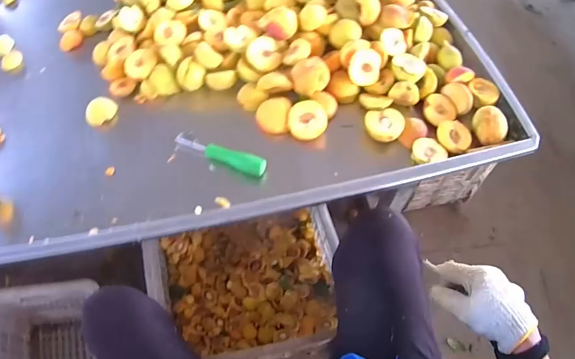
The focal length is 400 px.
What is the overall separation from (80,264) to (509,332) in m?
0.974

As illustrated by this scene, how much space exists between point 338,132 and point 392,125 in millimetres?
98

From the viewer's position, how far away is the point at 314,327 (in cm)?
73.0

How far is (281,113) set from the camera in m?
0.668

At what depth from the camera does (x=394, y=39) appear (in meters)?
0.721

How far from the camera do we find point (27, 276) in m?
0.924

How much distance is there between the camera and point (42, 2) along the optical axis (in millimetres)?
976

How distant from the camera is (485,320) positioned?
38.9 centimetres

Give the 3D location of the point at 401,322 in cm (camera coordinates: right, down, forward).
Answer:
(16.3, 19.6, 51.0)

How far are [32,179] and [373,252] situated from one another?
624 mm

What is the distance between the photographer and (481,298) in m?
0.399

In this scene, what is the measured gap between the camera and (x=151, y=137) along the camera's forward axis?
679mm

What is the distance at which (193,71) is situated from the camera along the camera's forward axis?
70.3 cm

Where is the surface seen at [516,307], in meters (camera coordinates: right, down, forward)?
(0.266, 0.142, 0.380)

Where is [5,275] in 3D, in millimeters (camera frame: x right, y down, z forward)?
(-803, 285, 907)
